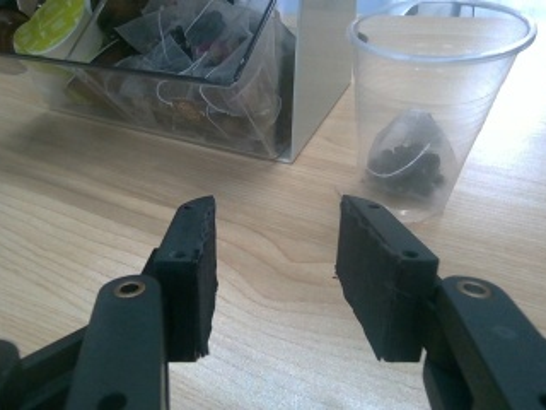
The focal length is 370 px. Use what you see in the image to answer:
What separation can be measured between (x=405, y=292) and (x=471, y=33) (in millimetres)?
148

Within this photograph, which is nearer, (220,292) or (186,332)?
(186,332)

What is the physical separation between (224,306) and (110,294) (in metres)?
0.115

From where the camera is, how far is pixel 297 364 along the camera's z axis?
6.07 inches

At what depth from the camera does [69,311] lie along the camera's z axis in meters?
0.179

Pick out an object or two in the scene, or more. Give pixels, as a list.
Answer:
- clear plastic cup (439, 103)

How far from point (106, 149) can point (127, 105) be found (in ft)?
0.157

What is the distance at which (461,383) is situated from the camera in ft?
0.214

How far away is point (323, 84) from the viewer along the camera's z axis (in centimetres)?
26.8

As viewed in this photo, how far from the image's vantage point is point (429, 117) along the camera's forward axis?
160mm

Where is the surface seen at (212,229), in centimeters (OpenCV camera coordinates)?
(-1.5, 0.6, 9.0)

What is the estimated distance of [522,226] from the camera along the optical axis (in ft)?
0.648

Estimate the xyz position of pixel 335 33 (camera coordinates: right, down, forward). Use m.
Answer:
(0.043, -0.121, 0.264)

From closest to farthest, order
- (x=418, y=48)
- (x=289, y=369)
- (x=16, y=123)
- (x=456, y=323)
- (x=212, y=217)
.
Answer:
1. (x=456, y=323)
2. (x=212, y=217)
3. (x=289, y=369)
4. (x=418, y=48)
5. (x=16, y=123)

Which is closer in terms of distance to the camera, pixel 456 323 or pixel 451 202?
pixel 456 323

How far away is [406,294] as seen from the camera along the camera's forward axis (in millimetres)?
75

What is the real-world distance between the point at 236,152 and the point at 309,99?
0.062 meters

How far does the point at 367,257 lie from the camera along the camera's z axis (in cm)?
8.6
